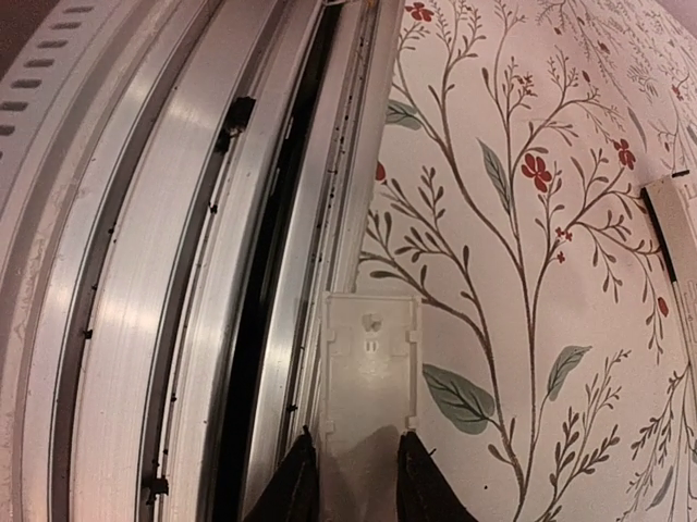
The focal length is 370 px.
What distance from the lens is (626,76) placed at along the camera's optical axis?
182 millimetres

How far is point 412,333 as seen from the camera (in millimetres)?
103

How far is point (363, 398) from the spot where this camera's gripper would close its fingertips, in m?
0.015

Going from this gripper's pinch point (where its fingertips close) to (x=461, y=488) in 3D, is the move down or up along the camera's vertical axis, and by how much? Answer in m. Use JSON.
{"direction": "down", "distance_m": 0.019}

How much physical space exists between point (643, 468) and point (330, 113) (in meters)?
0.198

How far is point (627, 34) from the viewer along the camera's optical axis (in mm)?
209

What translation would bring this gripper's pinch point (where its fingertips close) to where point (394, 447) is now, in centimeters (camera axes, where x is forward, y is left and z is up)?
(0.1, -1.1, 0.0)

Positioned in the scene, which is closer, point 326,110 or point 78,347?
point 78,347

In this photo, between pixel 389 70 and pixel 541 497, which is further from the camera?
pixel 389 70

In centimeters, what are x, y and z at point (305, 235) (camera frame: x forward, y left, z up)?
(10.8, 1.3, 0.7)

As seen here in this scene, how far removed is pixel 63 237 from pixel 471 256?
0.422ft

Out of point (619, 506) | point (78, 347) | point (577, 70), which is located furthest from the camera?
point (577, 70)

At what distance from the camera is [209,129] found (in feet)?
0.357

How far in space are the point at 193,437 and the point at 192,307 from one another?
0.036 meters

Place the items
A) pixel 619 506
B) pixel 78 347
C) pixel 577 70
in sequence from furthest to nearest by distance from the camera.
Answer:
1. pixel 577 70
2. pixel 619 506
3. pixel 78 347

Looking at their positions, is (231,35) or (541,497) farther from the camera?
(231,35)

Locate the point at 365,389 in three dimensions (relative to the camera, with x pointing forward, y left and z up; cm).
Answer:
(9.7, -0.4, -3.6)

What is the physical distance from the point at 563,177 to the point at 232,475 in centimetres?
16.3

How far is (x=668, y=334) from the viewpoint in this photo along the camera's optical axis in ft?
0.432

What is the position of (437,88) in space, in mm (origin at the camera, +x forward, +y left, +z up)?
(134, -34, 67)

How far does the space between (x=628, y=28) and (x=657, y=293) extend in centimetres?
24.7

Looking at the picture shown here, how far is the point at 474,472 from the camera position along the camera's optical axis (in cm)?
9.8

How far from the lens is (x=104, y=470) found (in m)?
0.076

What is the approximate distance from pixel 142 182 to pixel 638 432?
0.699 ft

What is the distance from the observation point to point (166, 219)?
0.099m

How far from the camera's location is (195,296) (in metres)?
0.096

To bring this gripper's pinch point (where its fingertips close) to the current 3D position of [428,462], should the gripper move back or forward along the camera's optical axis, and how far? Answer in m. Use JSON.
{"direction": "back", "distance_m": 0.019}
